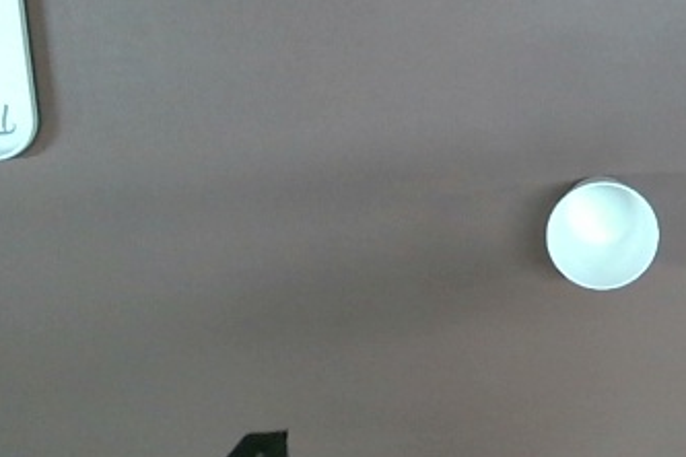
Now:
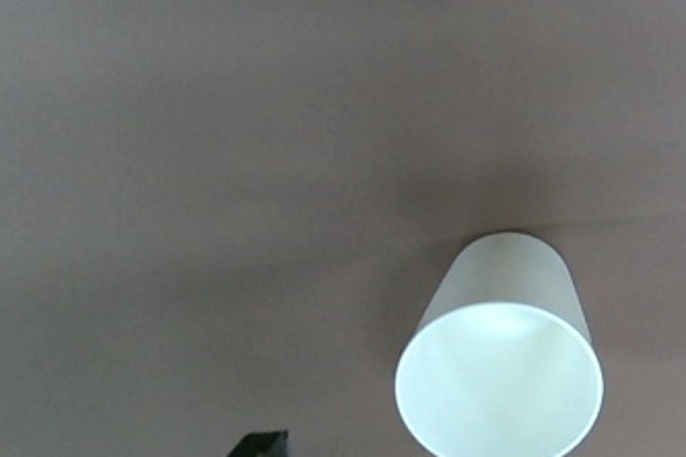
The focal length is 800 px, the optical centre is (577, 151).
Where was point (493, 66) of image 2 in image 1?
[600, 78]
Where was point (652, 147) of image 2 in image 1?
[685, 128]
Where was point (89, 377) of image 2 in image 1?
[344, 260]
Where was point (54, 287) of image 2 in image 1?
[335, 200]
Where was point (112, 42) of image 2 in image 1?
[396, 57]
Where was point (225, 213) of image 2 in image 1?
[441, 158]
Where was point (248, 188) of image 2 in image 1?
[456, 143]
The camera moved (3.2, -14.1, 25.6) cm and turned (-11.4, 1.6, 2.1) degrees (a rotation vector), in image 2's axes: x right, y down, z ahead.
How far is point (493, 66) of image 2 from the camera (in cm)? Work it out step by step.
Match in image 1: (600, 78)
Lens distortion: small
Without the rotation = (600, 78) rotated by (11.4, -1.6, -2.1) degrees = (572, -88)
Parallax in y = -88 - 66 = -154 px
Pixels from centre = -88 - 151 = -239 px
Depth = (focal length * move down - pixels from centre * move ahead) / parallax = (800 * (-14.1) - (-239) * 25.6) / (-154) = (-11280 - (-6118.4)) / (-154) = -5161.6 / (-154) = 33.5 cm
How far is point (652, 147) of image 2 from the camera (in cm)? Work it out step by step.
Match in image 1: (685, 128)
Lens distortion: small
Without the rotation = (685, 128) rotated by (11.4, -1.6, -2.1) degrees = (661, -38)
Parallax in y = -38 - 147 = -185 px
Pixels from centre = -38 - 151 = -189 px
Depth = (focal length * move down - pixels from centre * move ahead) / parallax = (800 * (-14.1) - (-189) * 25.6) / (-185) = (-11280 - (-4838.4)) / (-185) = -6441.6 / (-185) = 34.8 cm
